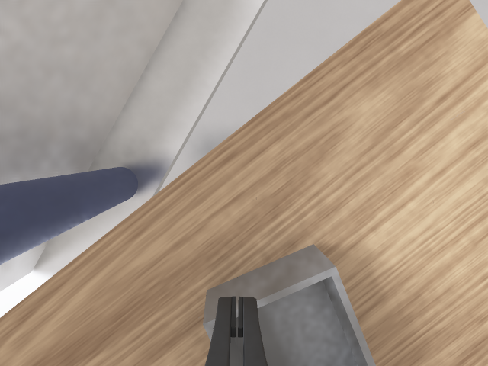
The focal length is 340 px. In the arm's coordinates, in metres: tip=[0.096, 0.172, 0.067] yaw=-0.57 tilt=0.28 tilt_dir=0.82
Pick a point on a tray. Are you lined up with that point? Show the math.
Tray: at (297, 316)
Where the gripper would land: (233, 258)
Offset right in the picture ~ 0.042 m
Offset up in the picture ~ -0.037 m
Picture right, in the arm's axes = (cos(yaw), sin(yaw)) = (cos(-0.57), sin(-0.57)) = (0.842, -0.540)
Picture up, in the arm's axes = (-sin(yaw), cos(yaw)) = (0.540, 0.842)
Move = offset right * picture right + offset up * picture up = 0.042 * (0.842, -0.540) + (-0.037) * (0.540, 0.842) = (0.015, -0.054) m
New position = tip + move = (0.096, 0.172) + (0.015, -0.054) = (0.111, 0.118) m
Length of the move = sqrt(0.015**2 + (-0.054)**2) = 0.056 m
Lined up (within 0.02 m)? 0.056 >= 0.02, so no
